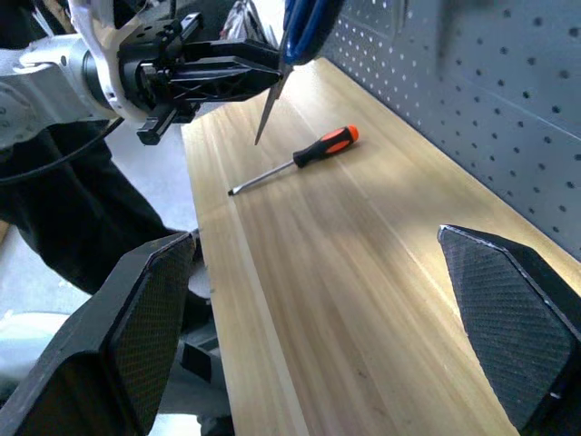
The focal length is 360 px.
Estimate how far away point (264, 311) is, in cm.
33.9
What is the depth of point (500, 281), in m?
0.075
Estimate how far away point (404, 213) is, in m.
0.359
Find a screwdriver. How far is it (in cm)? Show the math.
Location: (343, 136)
Opposite edges: (229, 195), (356, 131)
Size in the image = √((356 − 229)² + (195 − 131)²) = 142 px
Physical size ≈ 18.4 cm
Depth = focal length × physical size / size in the image = 360 × 18.4 / 142 = 46.6 cm
